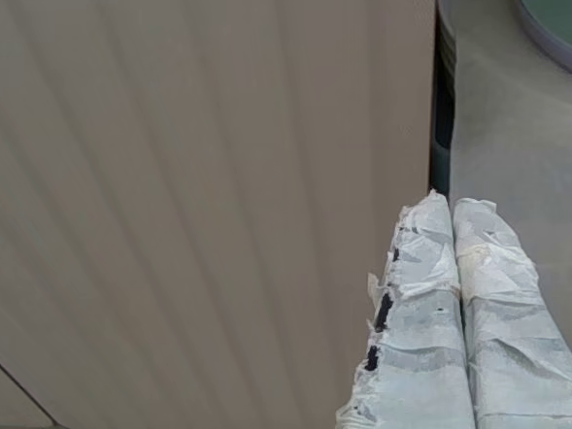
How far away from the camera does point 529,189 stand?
395 millimetres

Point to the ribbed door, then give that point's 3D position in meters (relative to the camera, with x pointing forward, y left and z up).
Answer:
(116, 145), at (0.388, 0.095, 0.039)

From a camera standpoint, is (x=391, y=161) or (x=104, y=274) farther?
(x=104, y=274)

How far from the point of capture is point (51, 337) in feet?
1.895

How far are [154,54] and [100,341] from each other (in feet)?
1.026

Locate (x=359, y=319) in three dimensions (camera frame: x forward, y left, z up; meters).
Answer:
(0.490, -0.059, -0.083)

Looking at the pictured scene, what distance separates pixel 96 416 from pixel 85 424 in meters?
0.034

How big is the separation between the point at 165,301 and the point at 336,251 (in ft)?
0.499

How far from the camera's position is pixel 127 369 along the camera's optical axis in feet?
1.981

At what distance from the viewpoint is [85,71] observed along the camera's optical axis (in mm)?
352

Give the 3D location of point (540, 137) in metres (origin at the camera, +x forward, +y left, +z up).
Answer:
(0.385, -0.162, 0.050)

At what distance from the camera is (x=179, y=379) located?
60.8 centimetres

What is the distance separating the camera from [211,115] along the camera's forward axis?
14.12 inches

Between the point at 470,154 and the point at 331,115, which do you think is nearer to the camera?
the point at 331,115

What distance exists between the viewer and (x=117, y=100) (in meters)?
0.363

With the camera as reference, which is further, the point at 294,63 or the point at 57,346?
the point at 57,346

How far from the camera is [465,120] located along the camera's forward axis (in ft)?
1.321

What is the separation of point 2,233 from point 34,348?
6.59 inches
